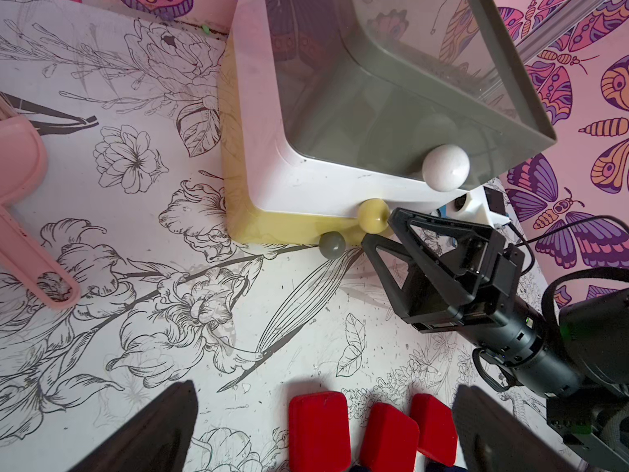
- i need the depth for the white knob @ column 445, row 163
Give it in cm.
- 18.1 centimetres
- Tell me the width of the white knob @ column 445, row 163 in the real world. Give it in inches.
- 1.2 inches
